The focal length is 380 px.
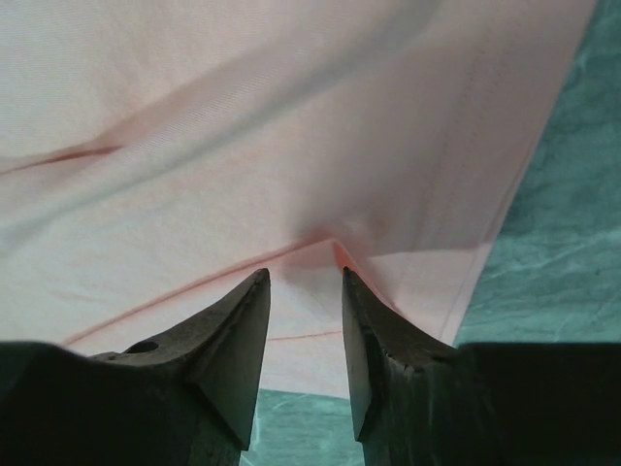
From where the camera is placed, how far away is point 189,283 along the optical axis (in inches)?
7.69

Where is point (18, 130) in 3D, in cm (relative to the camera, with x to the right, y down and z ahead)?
(-12.4, -4.2, 15.7)

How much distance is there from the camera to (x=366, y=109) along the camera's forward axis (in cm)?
12.6

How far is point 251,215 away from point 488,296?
0.355 ft

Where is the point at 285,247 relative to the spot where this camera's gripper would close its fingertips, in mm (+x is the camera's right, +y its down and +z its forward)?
(-9, -11, 19)

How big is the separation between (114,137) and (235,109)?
55mm

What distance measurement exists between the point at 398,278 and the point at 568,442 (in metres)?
0.139

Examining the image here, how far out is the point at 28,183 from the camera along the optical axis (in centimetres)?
17.3

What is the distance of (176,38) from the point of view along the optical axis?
123 mm

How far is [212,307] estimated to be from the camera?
0.105 meters

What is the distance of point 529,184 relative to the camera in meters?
0.132

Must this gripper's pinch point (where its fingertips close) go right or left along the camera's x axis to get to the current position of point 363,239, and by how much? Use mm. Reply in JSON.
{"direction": "right", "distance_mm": 24}

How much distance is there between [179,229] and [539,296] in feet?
0.526

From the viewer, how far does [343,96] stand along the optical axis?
0.410 feet

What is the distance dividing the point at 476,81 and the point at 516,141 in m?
0.025

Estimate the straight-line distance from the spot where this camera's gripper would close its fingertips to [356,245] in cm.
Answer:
2.7

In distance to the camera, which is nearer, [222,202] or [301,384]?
[222,202]

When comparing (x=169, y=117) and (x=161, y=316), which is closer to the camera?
(x=169, y=117)

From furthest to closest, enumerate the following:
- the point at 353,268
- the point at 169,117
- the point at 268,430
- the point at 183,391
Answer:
the point at 268,430 > the point at 353,268 > the point at 169,117 > the point at 183,391

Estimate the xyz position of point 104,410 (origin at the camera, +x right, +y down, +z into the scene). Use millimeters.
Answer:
(-26, 21, 45)

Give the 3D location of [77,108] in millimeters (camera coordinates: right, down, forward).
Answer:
(-93, -47, 145)

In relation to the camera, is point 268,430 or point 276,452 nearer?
point 268,430

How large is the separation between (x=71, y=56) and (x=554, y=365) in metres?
0.164

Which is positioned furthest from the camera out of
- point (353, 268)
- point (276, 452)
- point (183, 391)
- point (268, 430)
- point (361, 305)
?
point (276, 452)

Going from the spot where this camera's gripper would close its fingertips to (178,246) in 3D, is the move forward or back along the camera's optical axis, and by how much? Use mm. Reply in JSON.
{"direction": "forward", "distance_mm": 31}

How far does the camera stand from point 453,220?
0.146m

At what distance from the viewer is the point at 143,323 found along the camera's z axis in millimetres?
225
